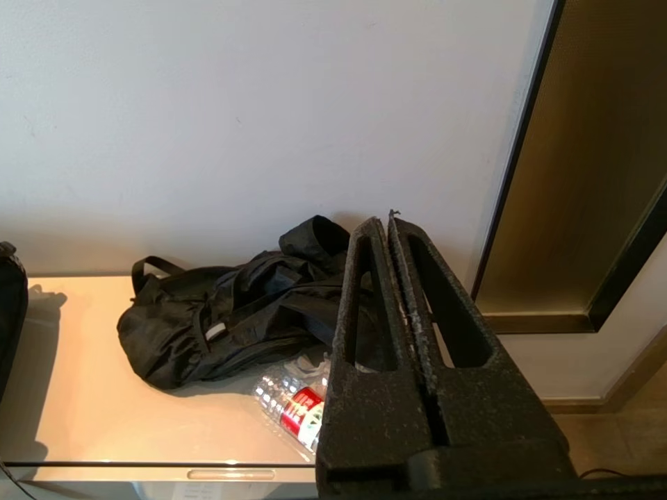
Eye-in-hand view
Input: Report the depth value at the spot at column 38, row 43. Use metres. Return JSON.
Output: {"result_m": 0.531}
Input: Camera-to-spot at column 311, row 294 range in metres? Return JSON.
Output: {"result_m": 0.619}
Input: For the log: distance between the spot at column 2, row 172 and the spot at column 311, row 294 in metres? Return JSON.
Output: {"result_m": 0.517}
